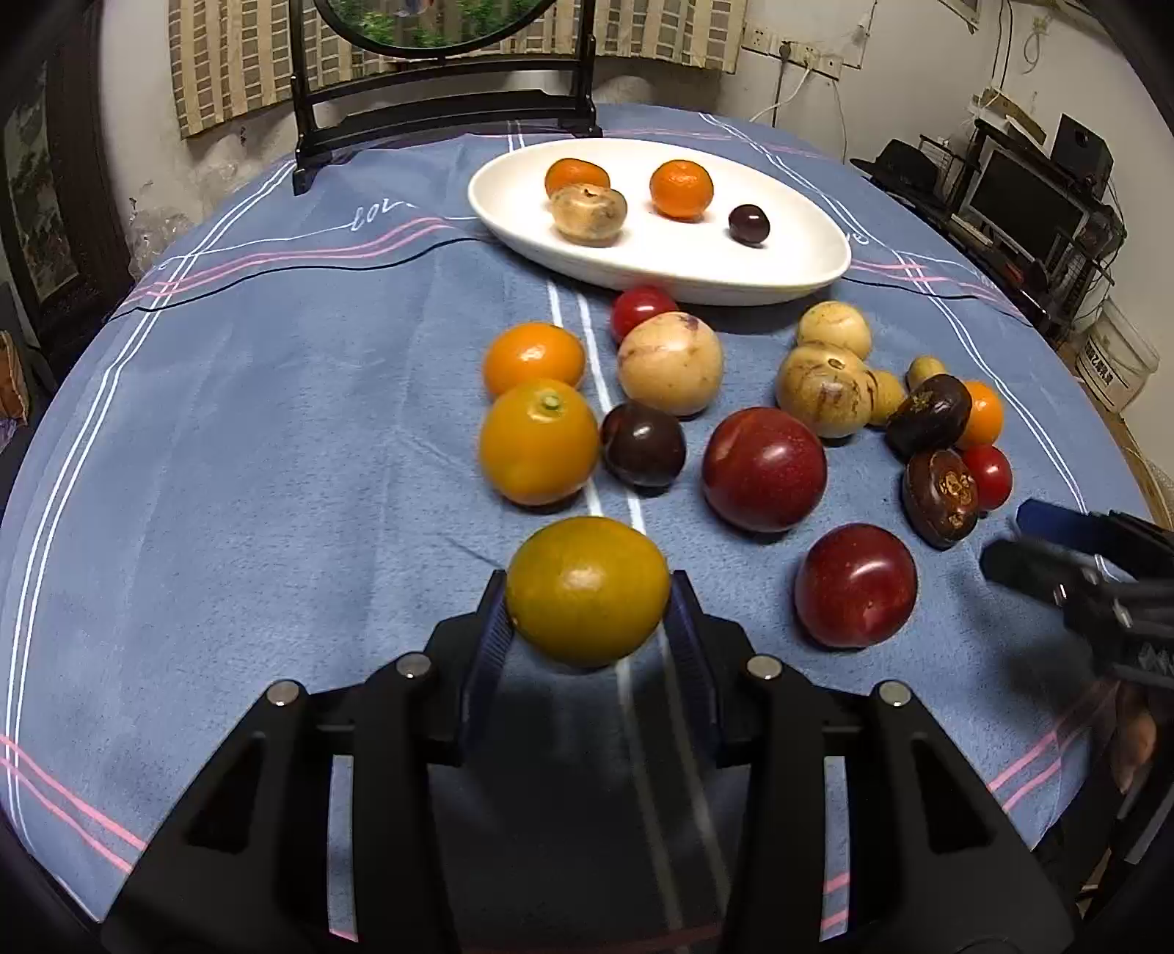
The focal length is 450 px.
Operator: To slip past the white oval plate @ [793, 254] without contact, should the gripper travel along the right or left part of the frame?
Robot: left
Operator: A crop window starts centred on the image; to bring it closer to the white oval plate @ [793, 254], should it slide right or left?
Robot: right
